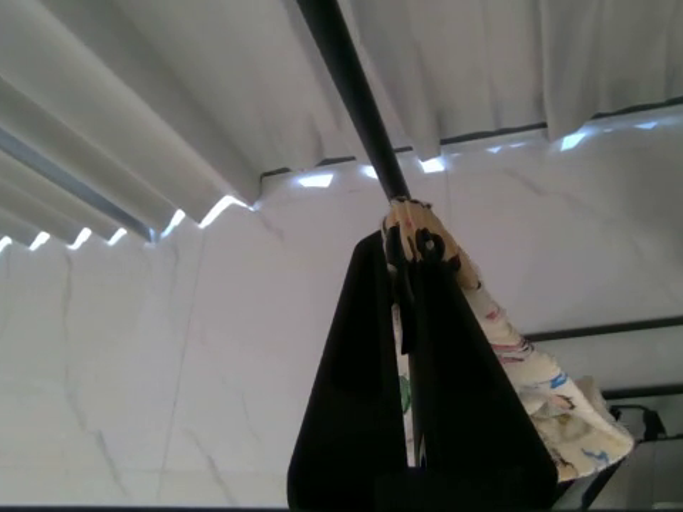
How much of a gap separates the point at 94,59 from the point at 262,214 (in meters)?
0.644

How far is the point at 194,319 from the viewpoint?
1394 millimetres

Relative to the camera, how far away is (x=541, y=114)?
1263 mm

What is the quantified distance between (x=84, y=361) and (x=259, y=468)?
2.274ft

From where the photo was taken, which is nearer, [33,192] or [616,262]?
[616,262]

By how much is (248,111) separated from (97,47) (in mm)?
402

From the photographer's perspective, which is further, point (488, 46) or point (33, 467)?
point (33, 467)

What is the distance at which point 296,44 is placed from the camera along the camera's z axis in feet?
3.384

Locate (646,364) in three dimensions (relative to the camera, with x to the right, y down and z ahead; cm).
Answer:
(67.1, 23.9, 98.9)

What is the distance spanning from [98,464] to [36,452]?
0.235 metres

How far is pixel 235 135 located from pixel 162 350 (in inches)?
26.35

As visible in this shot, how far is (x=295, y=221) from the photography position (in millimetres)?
1437

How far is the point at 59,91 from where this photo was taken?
3.421 ft

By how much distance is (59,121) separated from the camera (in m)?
1.126

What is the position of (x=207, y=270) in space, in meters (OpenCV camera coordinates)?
(-0.418, 0.047, 1.455)

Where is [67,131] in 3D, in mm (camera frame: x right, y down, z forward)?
(-681, -310, 1160)

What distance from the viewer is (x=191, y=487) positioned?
3.877ft

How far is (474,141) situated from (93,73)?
1.000m

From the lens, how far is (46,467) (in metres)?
1.329

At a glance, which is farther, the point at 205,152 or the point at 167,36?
the point at 205,152

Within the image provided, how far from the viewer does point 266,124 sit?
132.1cm
